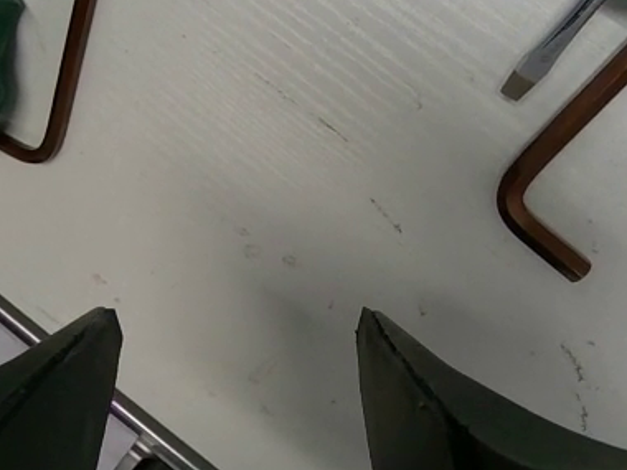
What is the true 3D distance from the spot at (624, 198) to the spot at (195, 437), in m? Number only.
0.195
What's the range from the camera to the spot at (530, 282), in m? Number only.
0.217
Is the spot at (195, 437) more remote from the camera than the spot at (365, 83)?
Yes.
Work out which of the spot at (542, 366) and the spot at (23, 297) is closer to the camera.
spot at (542, 366)
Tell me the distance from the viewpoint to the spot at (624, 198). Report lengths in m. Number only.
0.200
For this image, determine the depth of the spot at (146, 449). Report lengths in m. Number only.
0.289
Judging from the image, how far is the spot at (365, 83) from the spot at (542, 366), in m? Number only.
0.113
